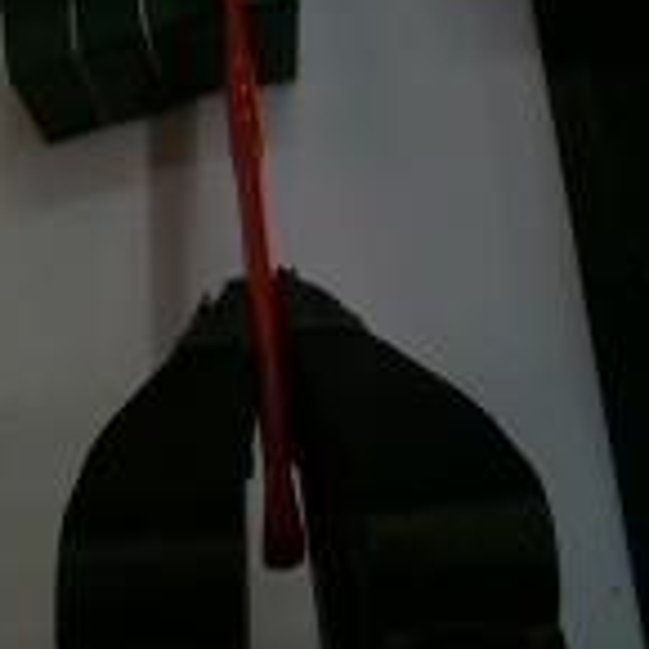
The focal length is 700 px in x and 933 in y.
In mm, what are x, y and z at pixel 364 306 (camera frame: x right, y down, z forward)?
(10, -4, 191)

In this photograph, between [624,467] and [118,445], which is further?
[624,467]

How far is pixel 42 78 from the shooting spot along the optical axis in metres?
0.169

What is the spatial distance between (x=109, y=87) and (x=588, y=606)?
15.6 cm

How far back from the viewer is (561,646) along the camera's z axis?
0.077 meters

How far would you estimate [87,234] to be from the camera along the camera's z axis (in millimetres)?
188

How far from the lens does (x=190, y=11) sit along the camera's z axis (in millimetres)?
171

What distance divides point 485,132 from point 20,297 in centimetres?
13.4

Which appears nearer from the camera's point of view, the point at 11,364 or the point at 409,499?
the point at 409,499

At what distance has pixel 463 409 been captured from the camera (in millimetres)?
91

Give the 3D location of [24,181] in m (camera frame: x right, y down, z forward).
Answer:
(-0.085, -0.030, 0.189)

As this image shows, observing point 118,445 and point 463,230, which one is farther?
point 463,230

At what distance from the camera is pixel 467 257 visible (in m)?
0.195

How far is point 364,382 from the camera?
0.318 ft

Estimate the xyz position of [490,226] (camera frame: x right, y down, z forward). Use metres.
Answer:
(0.045, -0.021, 0.197)

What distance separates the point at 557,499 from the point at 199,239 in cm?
10.5

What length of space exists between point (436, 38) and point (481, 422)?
138mm

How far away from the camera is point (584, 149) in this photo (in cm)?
20.2

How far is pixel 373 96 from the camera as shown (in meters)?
0.201

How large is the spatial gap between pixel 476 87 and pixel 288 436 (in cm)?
12.2

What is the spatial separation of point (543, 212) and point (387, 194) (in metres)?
0.043
